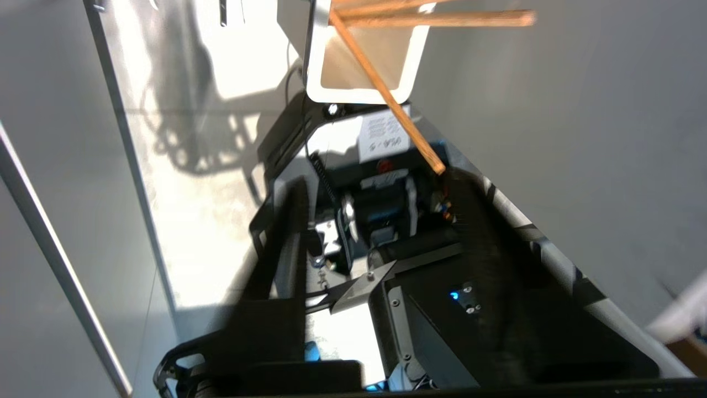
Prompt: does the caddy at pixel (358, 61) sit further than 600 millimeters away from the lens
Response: No.

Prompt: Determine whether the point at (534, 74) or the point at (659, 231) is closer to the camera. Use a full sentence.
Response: Between the point at (534, 74) and the point at (659, 231), the lens is nearest to the point at (659, 231).

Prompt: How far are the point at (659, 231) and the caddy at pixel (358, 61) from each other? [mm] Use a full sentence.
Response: In the real scene, the point at (659, 231) and the caddy at pixel (358, 61) are separated by 199 millimeters, point to point.

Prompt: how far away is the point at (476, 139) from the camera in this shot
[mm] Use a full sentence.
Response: Seen from the camera, the point at (476, 139) lies at a depth of 245 millimeters.

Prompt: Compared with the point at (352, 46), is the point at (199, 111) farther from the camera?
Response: Yes.

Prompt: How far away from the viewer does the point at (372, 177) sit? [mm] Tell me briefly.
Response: The point at (372, 177) is at a depth of 730 millimeters.

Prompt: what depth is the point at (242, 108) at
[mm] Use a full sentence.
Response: The camera sees the point at (242, 108) at a depth of 828 millimeters.

